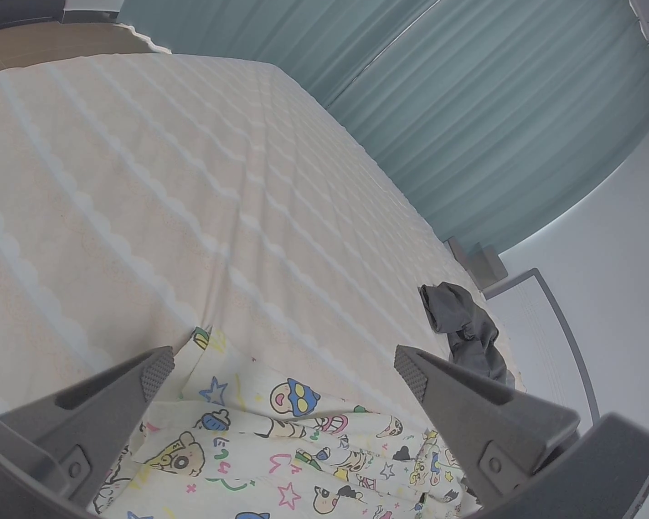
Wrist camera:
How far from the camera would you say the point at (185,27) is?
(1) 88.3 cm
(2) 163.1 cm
1
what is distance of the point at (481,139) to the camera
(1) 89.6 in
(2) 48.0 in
2
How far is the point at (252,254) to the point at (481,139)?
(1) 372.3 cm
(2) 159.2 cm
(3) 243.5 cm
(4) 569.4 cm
2
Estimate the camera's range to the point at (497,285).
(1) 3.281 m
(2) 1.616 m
2
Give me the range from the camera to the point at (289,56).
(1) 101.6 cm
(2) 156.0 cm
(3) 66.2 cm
1
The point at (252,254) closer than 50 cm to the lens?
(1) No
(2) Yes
2
